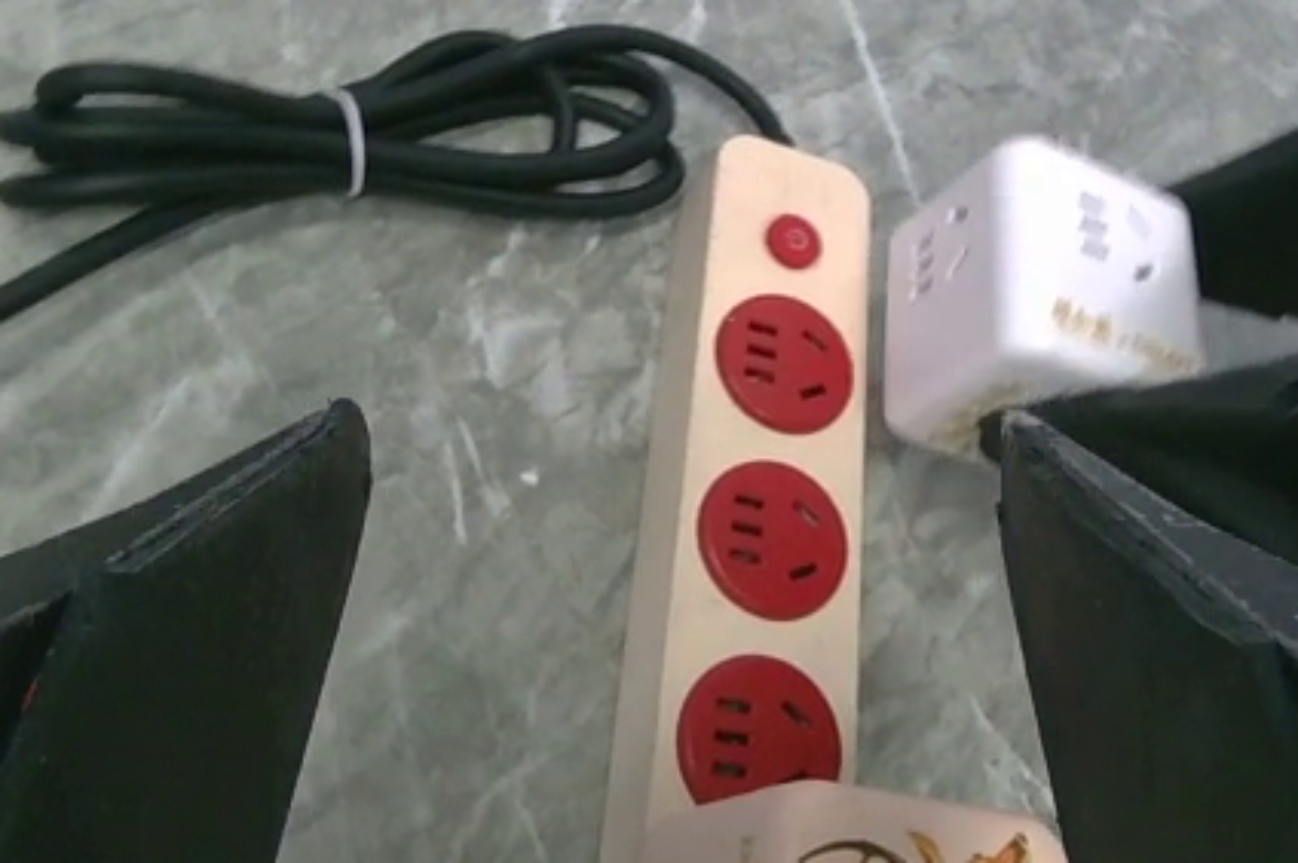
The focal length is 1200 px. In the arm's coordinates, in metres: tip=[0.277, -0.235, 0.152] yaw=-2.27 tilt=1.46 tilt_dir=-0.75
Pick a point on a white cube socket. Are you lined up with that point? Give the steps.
White cube socket: at (1042, 280)
Spot straight below the gripper: (454, 700)
Error right in the image ≈ 0.102 m
Error up in the image ≈ 0.082 m
Image right, in the arm's axes = (cos(yaw), sin(yaw)) = (cos(-2.27), sin(-2.27)) = (-0.644, -0.765)
Image up, in the arm's axes = (-sin(yaw), cos(yaw)) = (0.765, -0.644)
Move = error right · image right + error up · image up = 0.102 · (-0.644, -0.765) + 0.082 · (0.765, -0.644) = (-0.003, -0.131) m
Goal = tip + move = (0.277, -0.235) + (-0.003, -0.131) = (0.274, -0.366) m
Length of the move = √((-0.003)² + (-0.131)²) = 0.131 m
Lined up (within 0.02 m)? 0.131 ≥ 0.02, so no
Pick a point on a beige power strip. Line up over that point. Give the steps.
Beige power strip: at (742, 653)
Spot straight below the gripper: (454, 700)
Error right in the image ≈ 0.054 m
Error up in the image ≈ 0.009 m
Image right, in the arm's axes = (cos(yaw), sin(yaw)) = (cos(-2.27), sin(-2.27)) = (-0.644, -0.765)
Image up, in the arm's axes = (-sin(yaw), cos(yaw)) = (0.765, -0.644)
Move = error right · image right + error up · image up = 0.054 · (-0.644, -0.765) + 0.009 · (0.765, -0.644) = (-0.028, -0.047) m
Goal = tip + move = (0.277, -0.235) + (-0.028, -0.047) = (0.249, -0.282) m
Length of the move = √((-0.028)² + (-0.047)²) = 0.055 m
Lined up already (within 0.02 m)? 0.055 ≥ 0.02, so no
